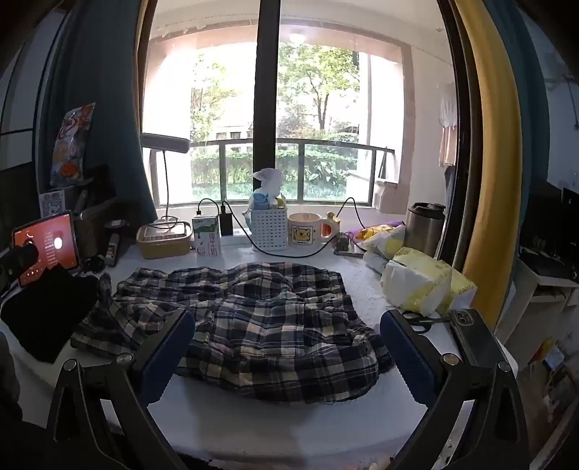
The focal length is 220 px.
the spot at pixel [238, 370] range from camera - 21.8 centimetres
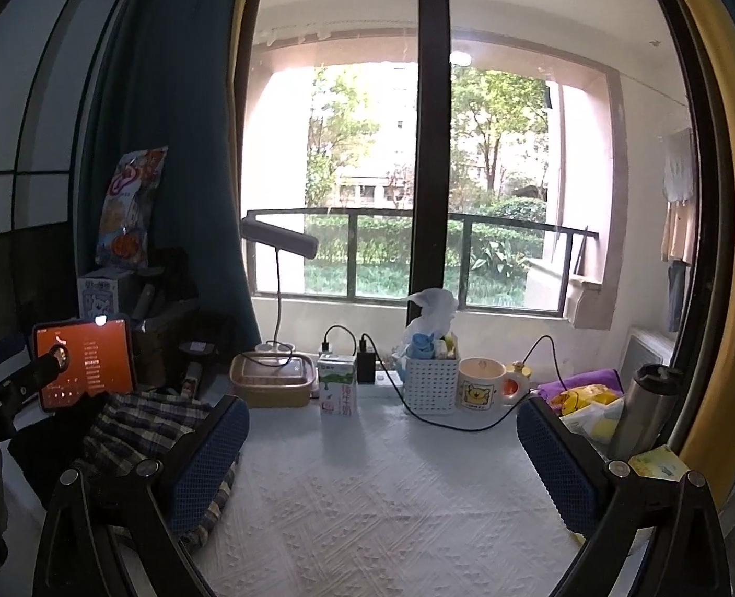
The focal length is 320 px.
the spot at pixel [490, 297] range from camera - 216.0 centimetres
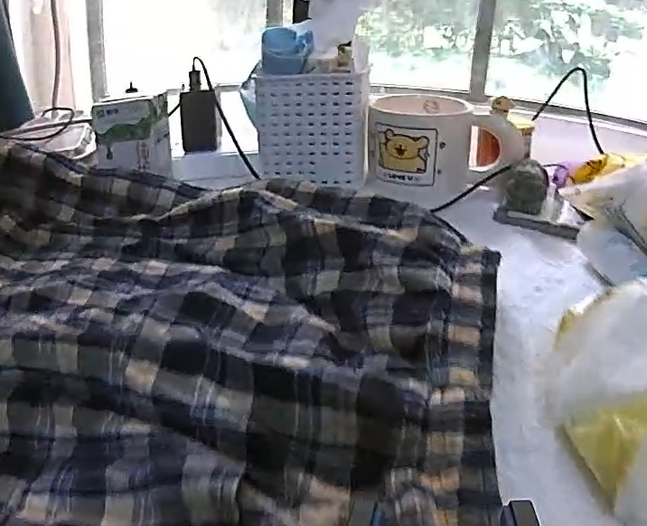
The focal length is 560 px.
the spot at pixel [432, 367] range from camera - 25.4 centimetres
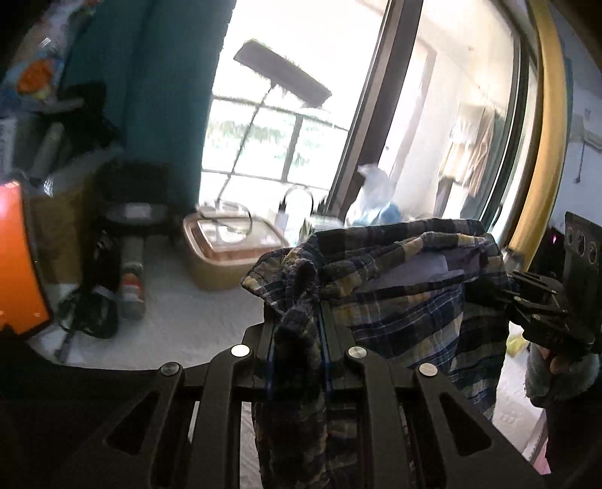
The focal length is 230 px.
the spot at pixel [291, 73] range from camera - 24.9 centimetres
